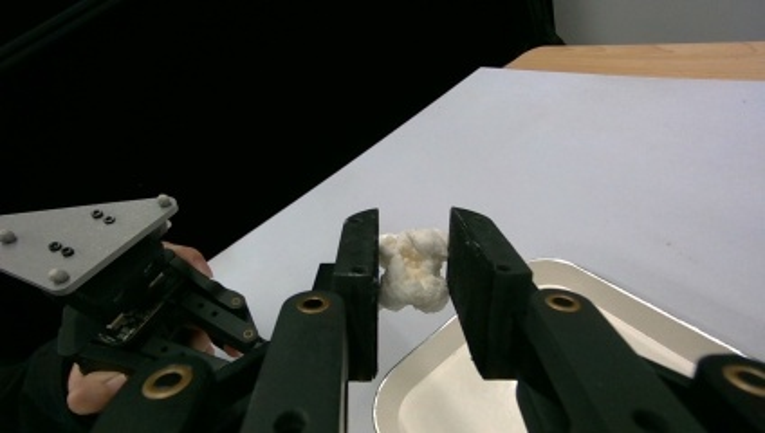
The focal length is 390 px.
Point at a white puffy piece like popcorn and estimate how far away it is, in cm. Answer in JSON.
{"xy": [412, 249], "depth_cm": 8.9}
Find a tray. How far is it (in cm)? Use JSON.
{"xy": [433, 397], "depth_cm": 22.7}
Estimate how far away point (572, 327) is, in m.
0.061
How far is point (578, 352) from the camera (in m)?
0.055
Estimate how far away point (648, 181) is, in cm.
27.9
